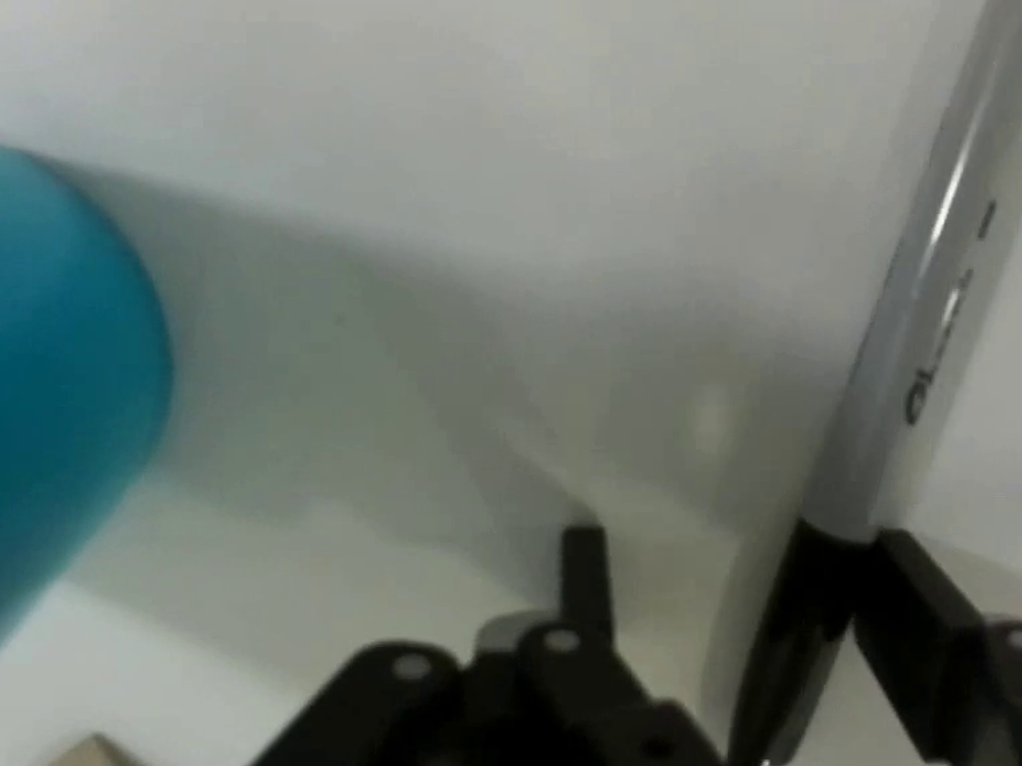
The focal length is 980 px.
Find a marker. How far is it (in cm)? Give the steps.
Pixel: (887, 419)
Edge pixels: (851, 371), (944, 405)
Size in pixels = √((944 - 851)² + (405 - 371)²) = 99 px
Actual size ≈ 1.6 cm
Depth = focal length · actual size / size in pixels = 980 · 1.6 / 99 = 15.8 cm
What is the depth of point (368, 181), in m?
0.146
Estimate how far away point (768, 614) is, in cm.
16.7
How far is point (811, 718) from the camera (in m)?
0.175
